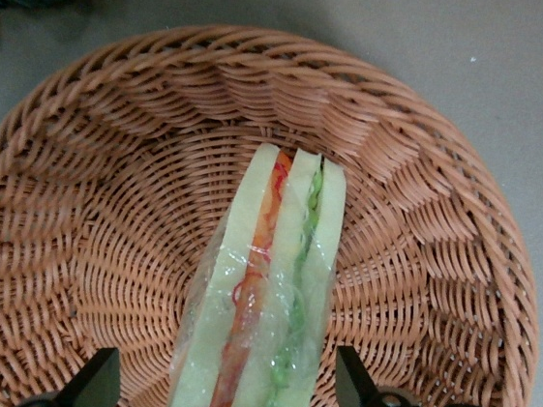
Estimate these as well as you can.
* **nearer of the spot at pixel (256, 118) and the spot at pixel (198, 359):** the spot at pixel (198, 359)
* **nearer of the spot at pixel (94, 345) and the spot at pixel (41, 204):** the spot at pixel (41, 204)
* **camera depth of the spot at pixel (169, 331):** 23.0cm
